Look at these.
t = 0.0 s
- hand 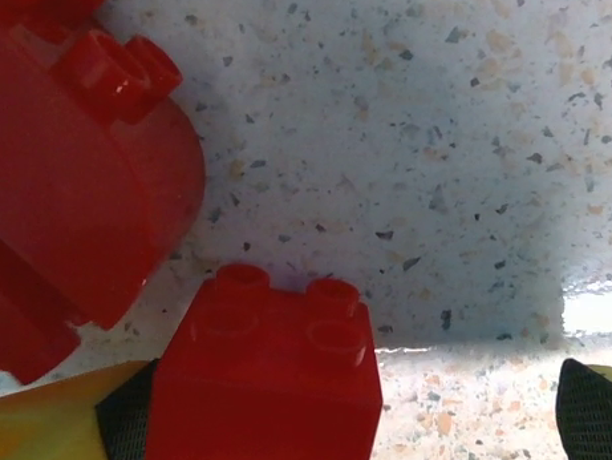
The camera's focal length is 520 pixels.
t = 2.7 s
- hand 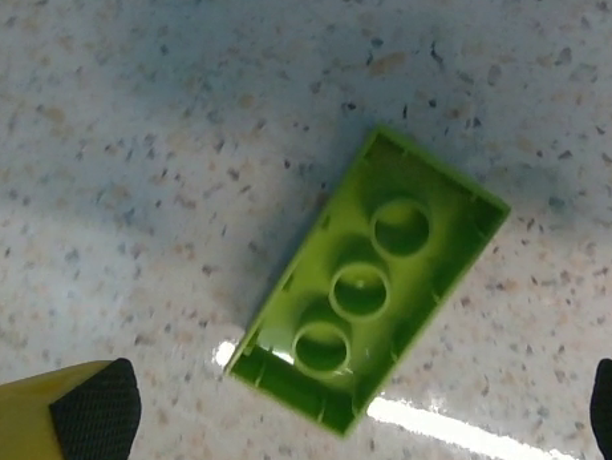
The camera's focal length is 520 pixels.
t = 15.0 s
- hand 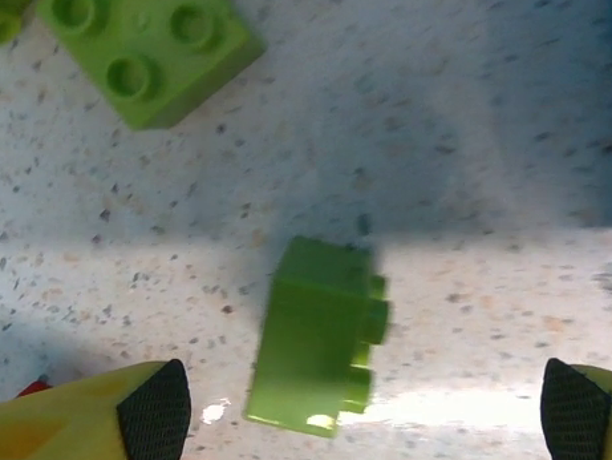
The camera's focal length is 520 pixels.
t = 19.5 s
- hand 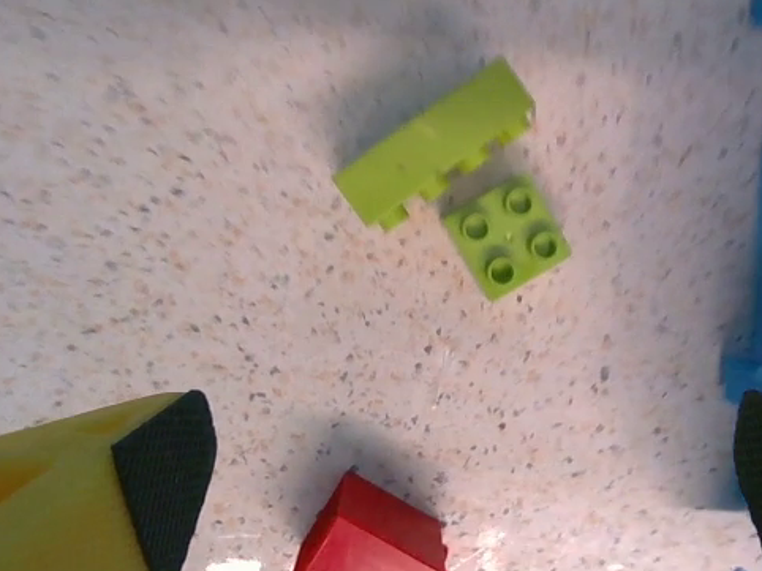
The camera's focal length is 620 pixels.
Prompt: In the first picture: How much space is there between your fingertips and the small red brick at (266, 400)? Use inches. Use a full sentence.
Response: From the fingertips, the distance to the small red brick at (266, 400) comes to 1 inch.

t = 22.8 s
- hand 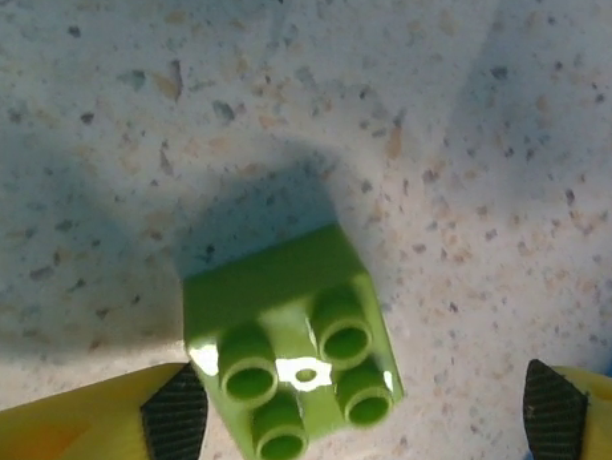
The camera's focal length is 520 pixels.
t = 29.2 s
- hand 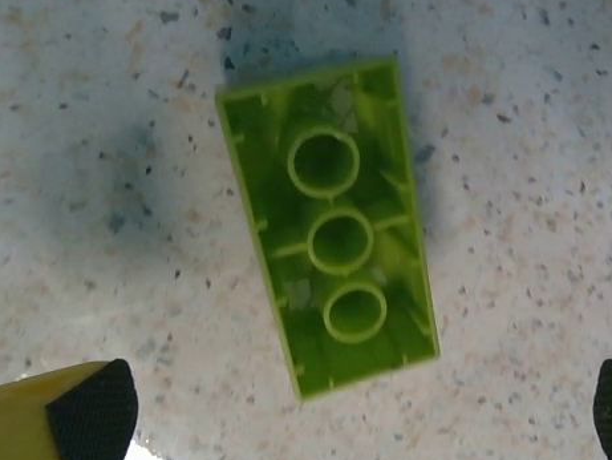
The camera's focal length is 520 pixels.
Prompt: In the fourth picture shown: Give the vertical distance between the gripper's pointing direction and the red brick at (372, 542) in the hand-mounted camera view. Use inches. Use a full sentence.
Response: The TCP, moving up or down in the tool frame to center on the red brick at (372, 542), needs to go 4 inches down.

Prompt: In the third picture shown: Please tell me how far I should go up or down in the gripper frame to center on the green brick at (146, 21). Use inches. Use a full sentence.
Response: The up/down move of the end effector in its own frame that lines it up with the green brick at (146, 21) is 2 inches up.

